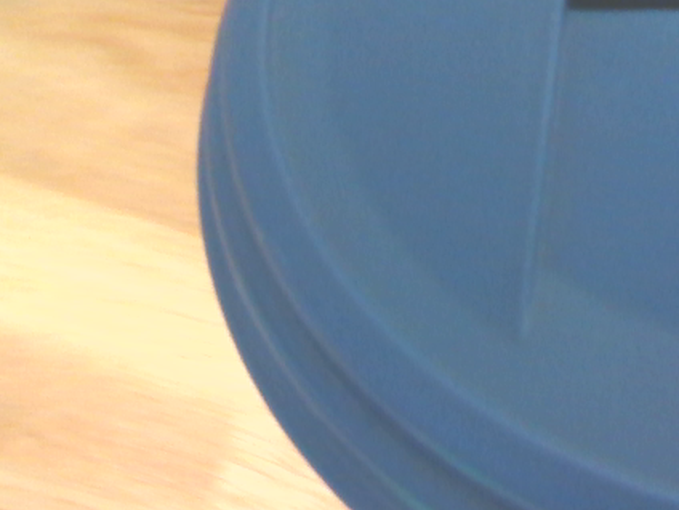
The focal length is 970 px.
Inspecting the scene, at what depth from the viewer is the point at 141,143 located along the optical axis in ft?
1.290

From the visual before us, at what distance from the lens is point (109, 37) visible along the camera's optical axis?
40.2 centimetres

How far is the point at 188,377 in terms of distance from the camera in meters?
0.373

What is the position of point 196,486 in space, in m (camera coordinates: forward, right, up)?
(0.369, -0.054, -0.087)

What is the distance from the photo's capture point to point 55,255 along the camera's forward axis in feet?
1.263

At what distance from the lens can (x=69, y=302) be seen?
0.381 meters

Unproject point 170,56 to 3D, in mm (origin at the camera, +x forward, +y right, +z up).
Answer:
(399, -67, 79)

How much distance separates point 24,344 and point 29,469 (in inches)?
1.85

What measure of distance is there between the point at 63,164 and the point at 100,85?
35 millimetres

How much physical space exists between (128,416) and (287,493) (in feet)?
0.219

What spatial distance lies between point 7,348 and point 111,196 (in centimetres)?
7.0

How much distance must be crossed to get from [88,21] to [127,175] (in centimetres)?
6.6

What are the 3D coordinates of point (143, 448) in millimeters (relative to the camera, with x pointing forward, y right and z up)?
(372, -74, -73)

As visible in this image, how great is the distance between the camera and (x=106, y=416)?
1.230 ft

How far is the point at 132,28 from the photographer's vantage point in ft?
1.316

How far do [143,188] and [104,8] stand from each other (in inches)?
2.99

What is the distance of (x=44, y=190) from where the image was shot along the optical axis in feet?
1.279

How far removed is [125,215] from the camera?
38.7cm
